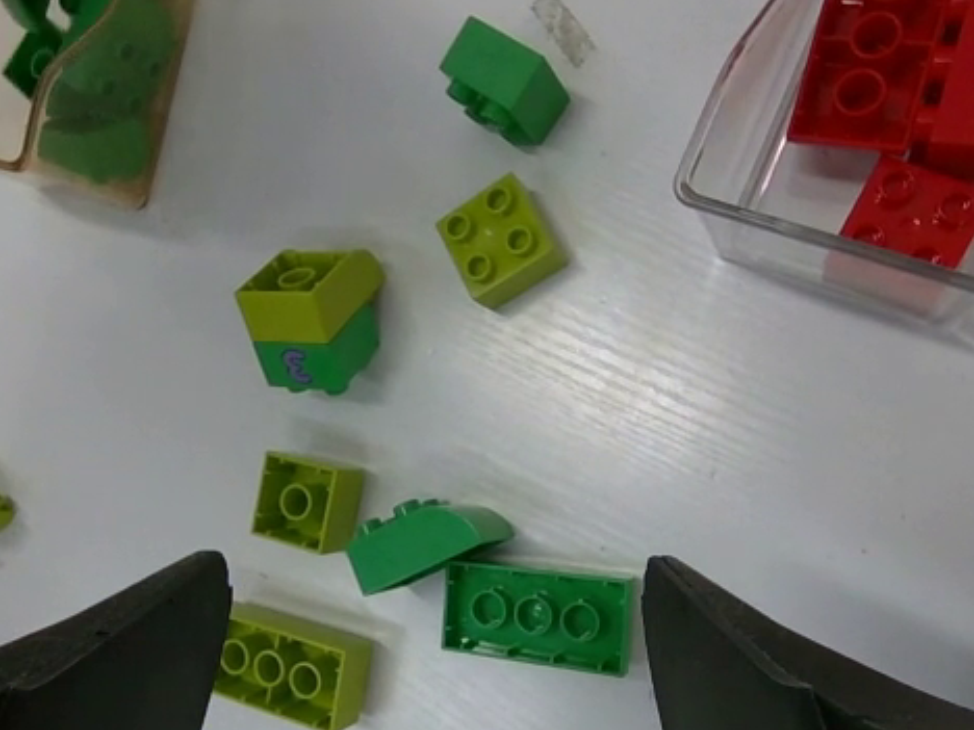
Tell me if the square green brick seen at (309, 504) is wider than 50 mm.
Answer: No
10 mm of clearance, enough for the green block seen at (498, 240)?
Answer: No
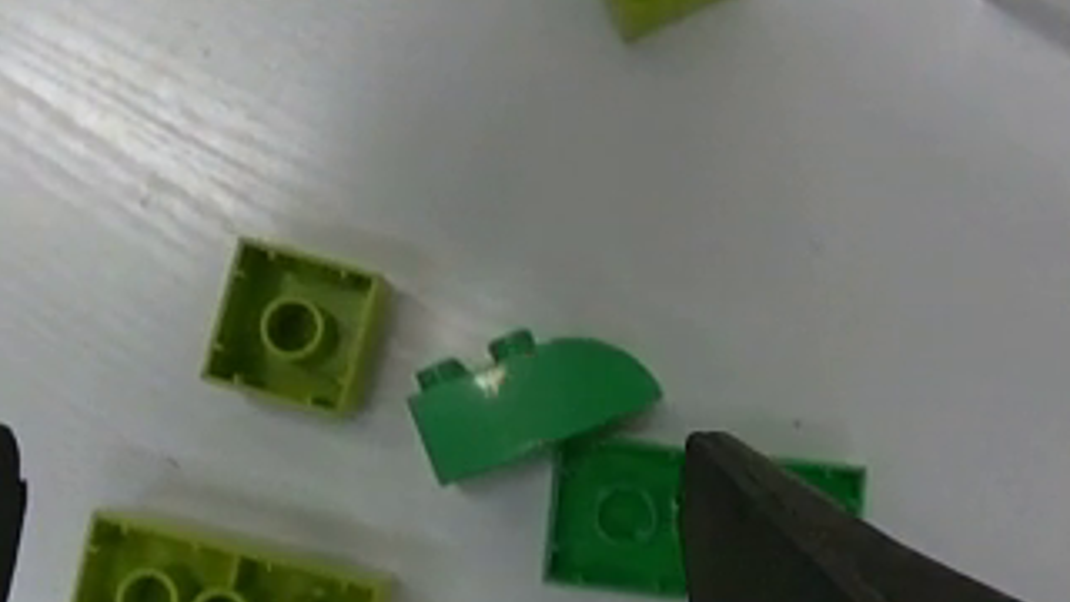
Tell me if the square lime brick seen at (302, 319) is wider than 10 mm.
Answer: Yes
